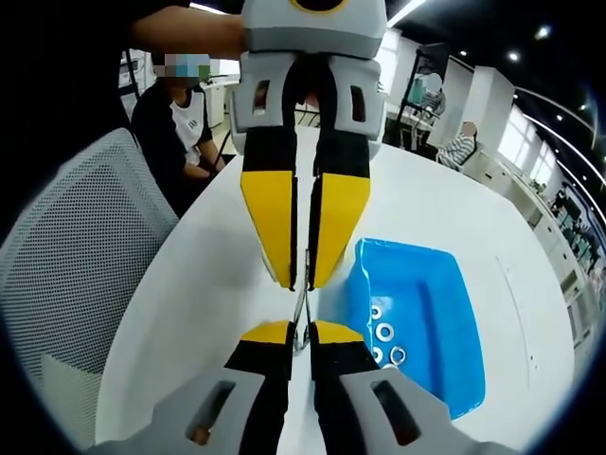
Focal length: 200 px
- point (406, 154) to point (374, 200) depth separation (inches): 9
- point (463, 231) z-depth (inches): 12
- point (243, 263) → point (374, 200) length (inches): 9
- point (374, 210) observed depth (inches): 12
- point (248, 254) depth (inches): 8
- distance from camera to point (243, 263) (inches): 8
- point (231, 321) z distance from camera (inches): 6
